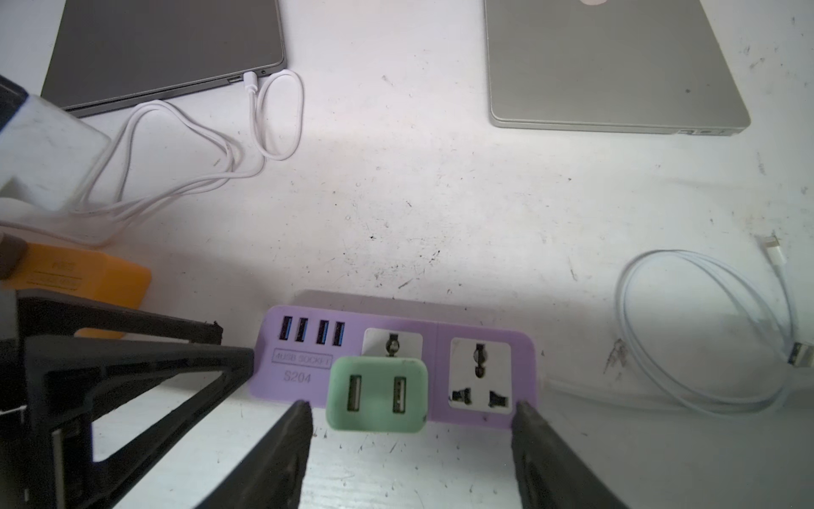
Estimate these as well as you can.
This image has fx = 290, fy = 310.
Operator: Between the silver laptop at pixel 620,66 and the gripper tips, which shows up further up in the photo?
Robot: the silver laptop at pixel 620,66
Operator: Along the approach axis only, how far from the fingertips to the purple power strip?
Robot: approx. 52 mm
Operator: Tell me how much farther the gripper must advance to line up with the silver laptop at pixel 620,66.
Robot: approx. 242 mm
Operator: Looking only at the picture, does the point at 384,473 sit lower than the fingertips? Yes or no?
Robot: yes
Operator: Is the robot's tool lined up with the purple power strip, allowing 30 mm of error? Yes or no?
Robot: no
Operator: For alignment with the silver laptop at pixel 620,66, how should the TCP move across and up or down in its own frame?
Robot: 192 mm right, 114 mm up
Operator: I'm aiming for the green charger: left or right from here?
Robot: left
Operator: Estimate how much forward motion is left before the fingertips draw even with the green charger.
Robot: approx. 19 mm
